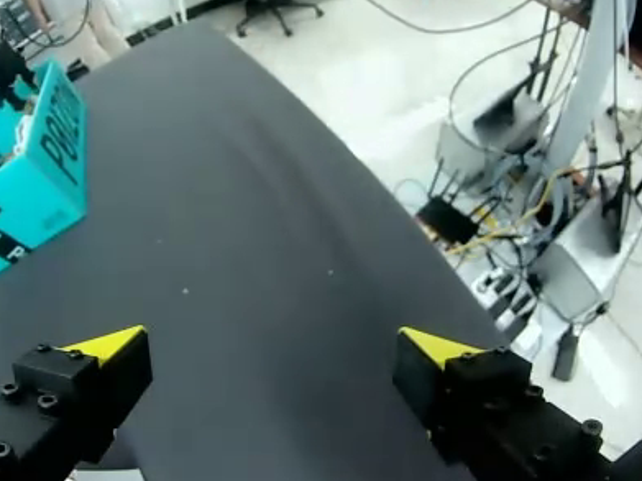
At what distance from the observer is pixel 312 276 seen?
0.372 meters

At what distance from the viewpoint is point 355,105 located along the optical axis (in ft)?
5.502

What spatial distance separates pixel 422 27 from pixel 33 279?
102.29 inches

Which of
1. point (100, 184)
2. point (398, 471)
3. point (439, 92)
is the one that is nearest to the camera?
point (398, 471)

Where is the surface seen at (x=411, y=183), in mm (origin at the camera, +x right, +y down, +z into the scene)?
(335, -204, 1234)

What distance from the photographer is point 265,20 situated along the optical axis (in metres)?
2.365

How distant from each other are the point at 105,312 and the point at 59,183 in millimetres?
214

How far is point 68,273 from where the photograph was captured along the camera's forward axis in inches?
15.84

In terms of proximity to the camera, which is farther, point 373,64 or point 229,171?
point 373,64

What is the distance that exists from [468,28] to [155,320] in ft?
8.752

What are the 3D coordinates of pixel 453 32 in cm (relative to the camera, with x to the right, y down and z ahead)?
(100.2, -142.8, 201.4)

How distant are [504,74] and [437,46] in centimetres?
48.7

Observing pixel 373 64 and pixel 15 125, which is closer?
pixel 15 125

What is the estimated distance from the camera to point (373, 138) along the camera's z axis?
60.61 inches

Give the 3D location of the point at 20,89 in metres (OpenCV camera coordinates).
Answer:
(-0.677, -0.329, 0.509)

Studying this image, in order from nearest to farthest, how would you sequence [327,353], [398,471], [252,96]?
[398,471]
[327,353]
[252,96]

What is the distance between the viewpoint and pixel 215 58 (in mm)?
651

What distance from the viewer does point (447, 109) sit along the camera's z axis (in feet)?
5.267

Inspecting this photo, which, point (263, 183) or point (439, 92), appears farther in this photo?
point (439, 92)

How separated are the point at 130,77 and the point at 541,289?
1.304 m

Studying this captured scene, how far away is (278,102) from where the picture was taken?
53.3 cm

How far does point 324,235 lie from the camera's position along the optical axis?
1.302ft

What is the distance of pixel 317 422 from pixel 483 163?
0.976 m
